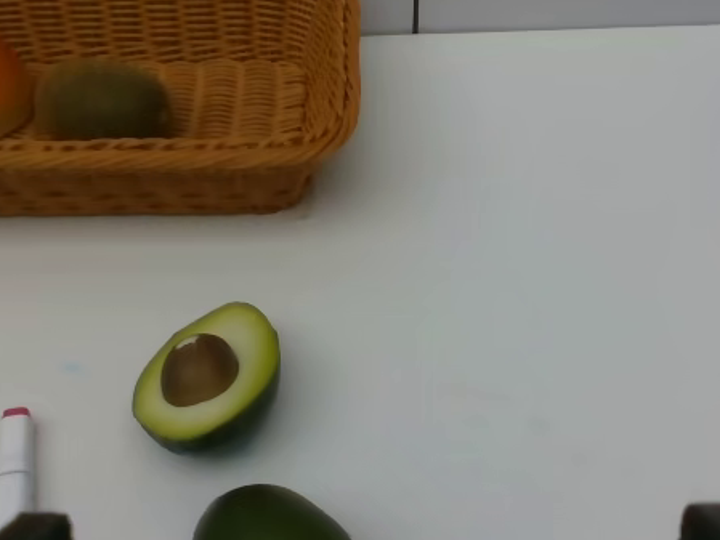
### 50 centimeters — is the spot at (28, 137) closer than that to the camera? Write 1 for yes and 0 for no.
0

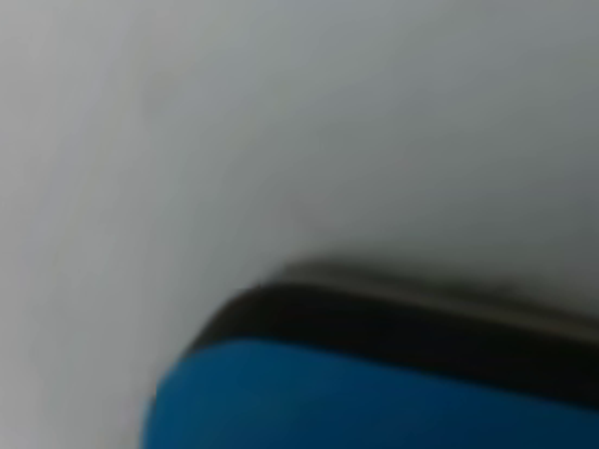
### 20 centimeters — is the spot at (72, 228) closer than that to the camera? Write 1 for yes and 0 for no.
1

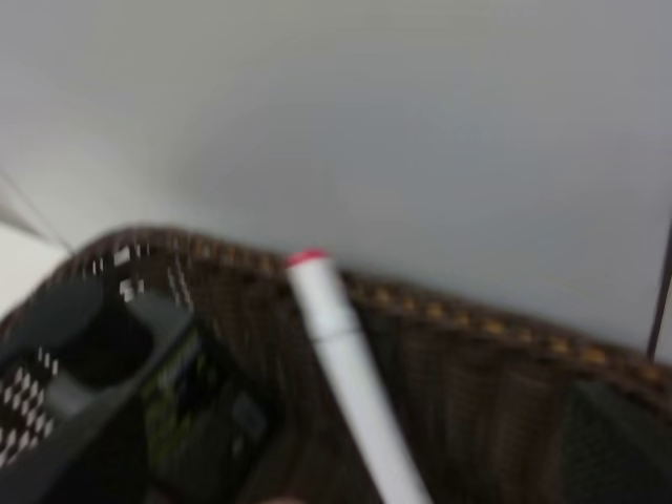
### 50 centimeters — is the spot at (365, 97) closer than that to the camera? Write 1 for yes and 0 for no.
1

